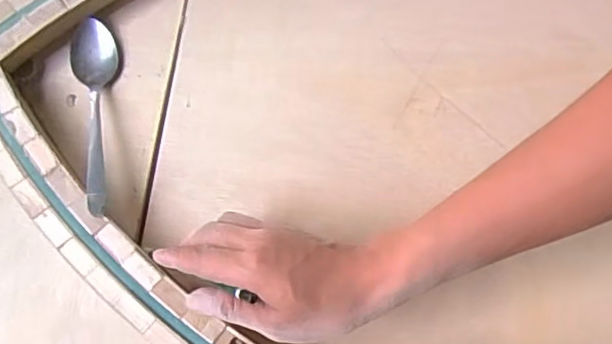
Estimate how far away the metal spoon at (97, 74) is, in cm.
49.0
